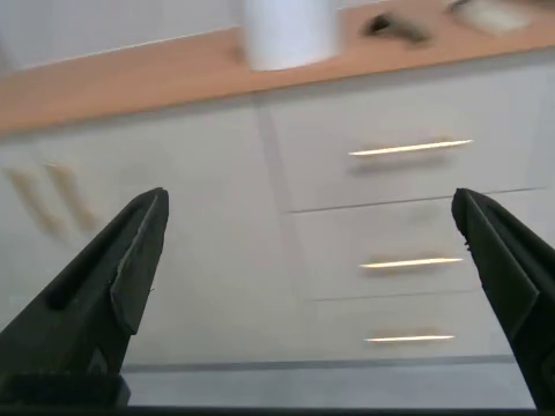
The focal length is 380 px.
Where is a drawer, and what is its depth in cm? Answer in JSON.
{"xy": [406, 110], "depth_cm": 52.6}
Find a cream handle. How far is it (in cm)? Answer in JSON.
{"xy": [61, 175], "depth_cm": 63.5}
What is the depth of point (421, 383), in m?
0.899
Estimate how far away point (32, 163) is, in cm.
63.4
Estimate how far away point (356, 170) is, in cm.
58.7
